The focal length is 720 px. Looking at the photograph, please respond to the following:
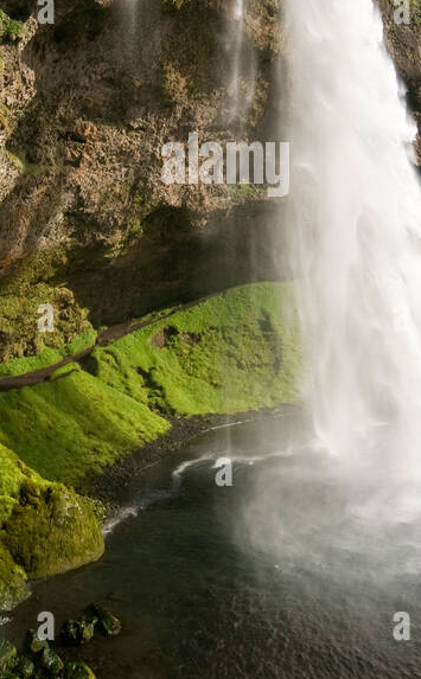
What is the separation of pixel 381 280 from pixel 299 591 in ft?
65.7

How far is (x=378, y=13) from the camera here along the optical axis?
4195 centimetres

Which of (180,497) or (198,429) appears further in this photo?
(198,429)

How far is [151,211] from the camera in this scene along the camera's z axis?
34.2m

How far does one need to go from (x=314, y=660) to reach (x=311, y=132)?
27.0 metres

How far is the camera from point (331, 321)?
4005cm

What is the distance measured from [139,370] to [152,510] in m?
12.5

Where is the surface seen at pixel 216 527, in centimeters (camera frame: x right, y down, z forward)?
(25, 681, 2841)

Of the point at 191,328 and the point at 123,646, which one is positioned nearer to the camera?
the point at 123,646

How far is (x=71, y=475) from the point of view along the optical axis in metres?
32.9

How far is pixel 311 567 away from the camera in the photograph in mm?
24991

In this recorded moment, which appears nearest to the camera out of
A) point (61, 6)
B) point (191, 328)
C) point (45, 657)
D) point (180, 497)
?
point (45, 657)

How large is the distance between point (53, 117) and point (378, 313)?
20.5m

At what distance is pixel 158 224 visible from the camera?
118ft

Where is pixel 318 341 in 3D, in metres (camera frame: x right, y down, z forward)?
(6.02, -0.09, 40.29)

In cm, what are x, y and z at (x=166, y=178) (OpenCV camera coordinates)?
(-211, -785, 3365)

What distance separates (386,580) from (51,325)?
20.6m

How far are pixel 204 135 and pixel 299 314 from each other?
45.0ft

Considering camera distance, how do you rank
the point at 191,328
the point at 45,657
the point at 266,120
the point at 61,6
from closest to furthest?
the point at 45,657
the point at 61,6
the point at 266,120
the point at 191,328

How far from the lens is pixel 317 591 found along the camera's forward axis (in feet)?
76.6

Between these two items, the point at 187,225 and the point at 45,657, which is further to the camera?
the point at 187,225

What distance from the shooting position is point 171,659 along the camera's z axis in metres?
20.3

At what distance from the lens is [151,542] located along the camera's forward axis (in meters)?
27.4
